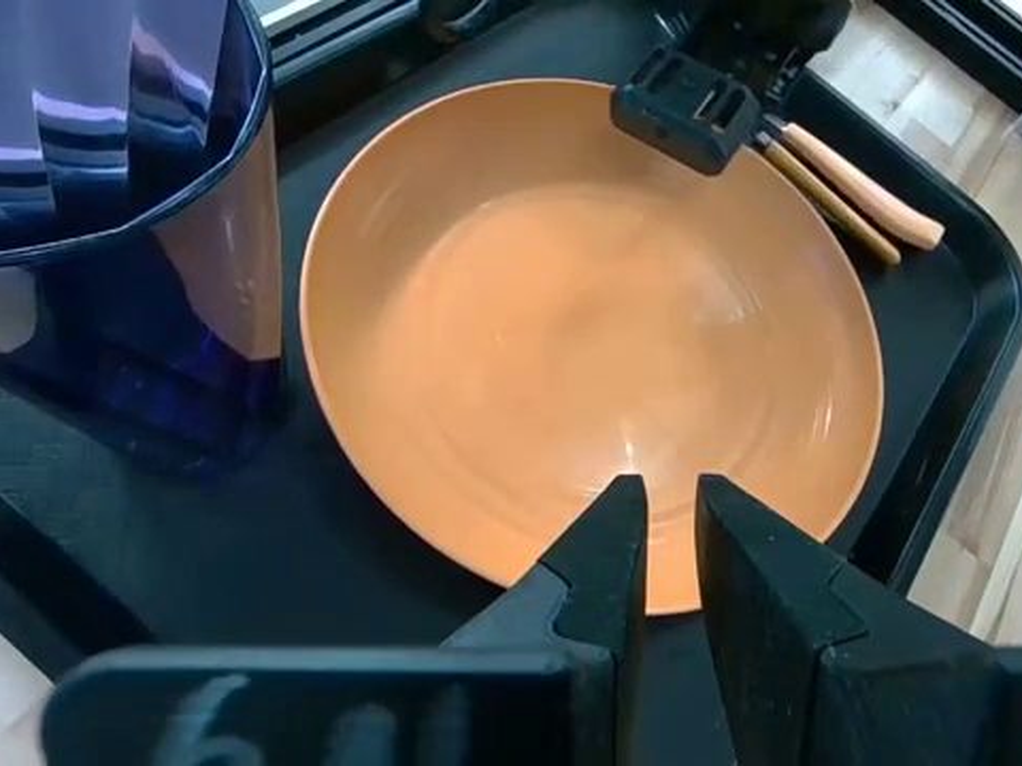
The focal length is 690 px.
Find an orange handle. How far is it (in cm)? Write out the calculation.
Location: (895, 215)
Opposite edges: (782, 135), (937, 244)
Size in pixels = √((937 - 782)² + (244 - 135)²) = 189 px
Real size ≈ 10.9 cm
Depth = focal length · real size / size in pixels = 690 · 10.9 / 189 = 39.8 cm
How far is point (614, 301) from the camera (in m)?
0.326
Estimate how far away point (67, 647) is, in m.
0.201
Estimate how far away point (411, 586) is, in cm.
25.2
